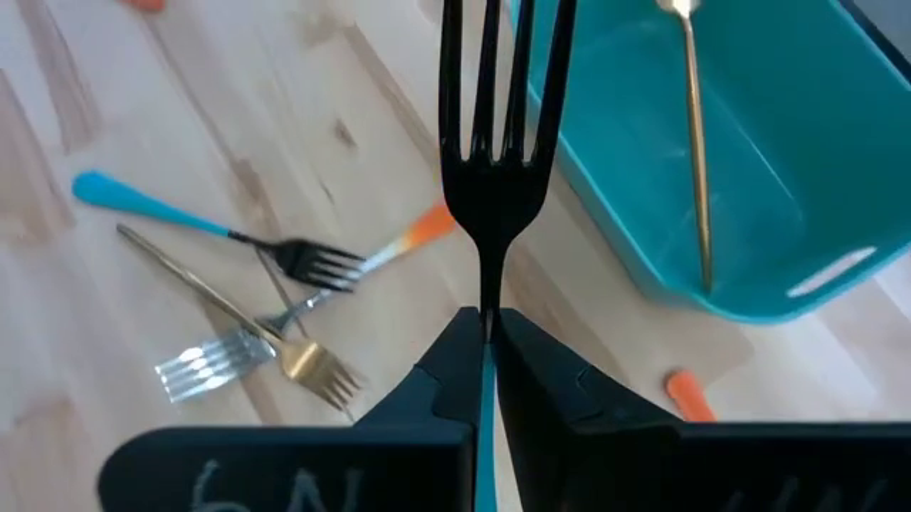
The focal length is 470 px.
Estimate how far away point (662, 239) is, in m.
0.283
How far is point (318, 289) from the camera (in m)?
0.280
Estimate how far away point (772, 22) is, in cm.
25.6
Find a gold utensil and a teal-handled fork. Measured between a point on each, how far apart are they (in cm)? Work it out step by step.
Gold utensil: pixel (315, 369), depth ≈ 26.9 cm
Teal-handled fork: pixel (320, 265), depth ≈ 28.1 cm
Offset in the image plane ≈ 6.0 cm
Depth offset = 28.1 - 26.9 = 1.2 cm
Straight-line distance = √(offset in the image plane² + depth offset²) = √(6.0² + 1.2²) = 6.1 cm
